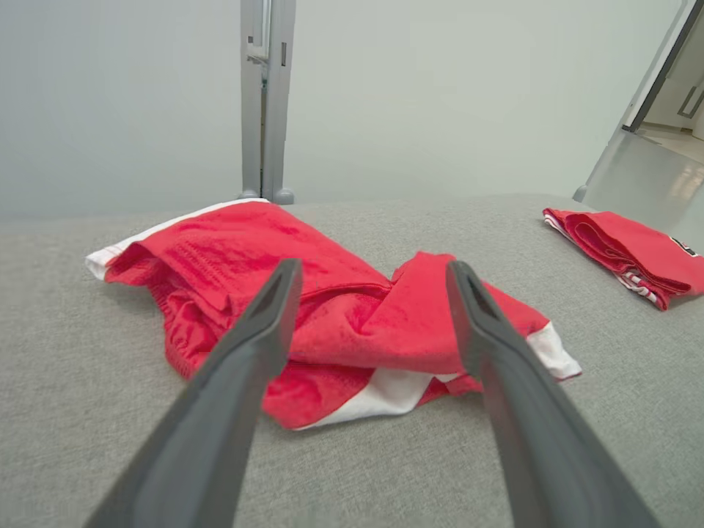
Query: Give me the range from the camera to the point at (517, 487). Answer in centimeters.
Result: 6.1 centimeters.
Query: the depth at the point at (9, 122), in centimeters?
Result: 48.6 centimeters.
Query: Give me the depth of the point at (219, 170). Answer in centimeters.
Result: 64.2 centimeters.
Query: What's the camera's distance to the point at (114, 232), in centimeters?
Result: 31.7 centimeters.
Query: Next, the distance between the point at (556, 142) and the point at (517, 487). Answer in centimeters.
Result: 107.8 centimeters.
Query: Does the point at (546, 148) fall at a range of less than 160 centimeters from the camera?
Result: Yes.
